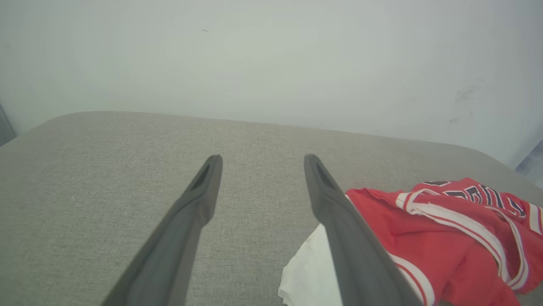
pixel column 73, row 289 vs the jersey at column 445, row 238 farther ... The jersey at column 445, row 238.
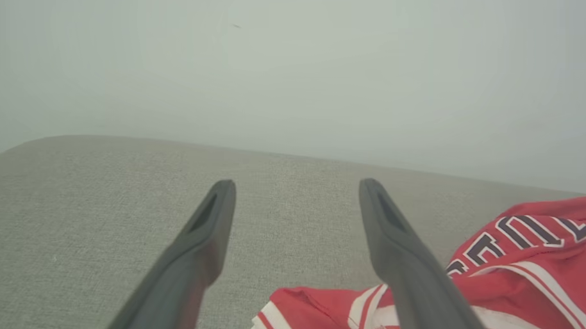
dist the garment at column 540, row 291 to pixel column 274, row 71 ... 524 millimetres.
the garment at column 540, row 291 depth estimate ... 205 millimetres.
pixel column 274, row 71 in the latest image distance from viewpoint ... 604 millimetres.
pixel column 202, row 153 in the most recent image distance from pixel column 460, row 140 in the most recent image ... 533 millimetres.
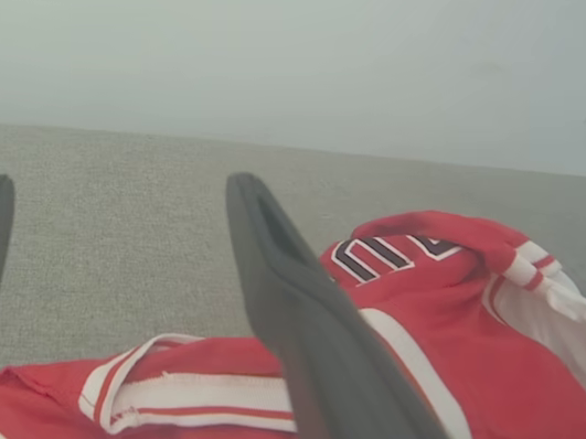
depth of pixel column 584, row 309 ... 286 millimetres.
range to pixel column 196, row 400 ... 233 millimetres.
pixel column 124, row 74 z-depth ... 617 millimetres.
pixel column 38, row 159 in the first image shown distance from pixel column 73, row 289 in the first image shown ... 227 millimetres.
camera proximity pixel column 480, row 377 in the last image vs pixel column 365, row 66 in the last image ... Pixel column 480, row 377 in the last image.
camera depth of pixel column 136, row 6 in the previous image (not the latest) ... 558 millimetres.
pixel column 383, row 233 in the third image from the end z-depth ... 222 millimetres.
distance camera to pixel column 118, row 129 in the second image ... 664 millimetres.
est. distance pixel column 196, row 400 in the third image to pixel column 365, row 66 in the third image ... 573 millimetres.
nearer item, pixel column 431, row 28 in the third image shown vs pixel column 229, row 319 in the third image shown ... Pixel column 229, row 319 in the third image shown.
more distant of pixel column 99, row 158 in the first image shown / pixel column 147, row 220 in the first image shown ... Pixel column 99, row 158 in the first image shown.
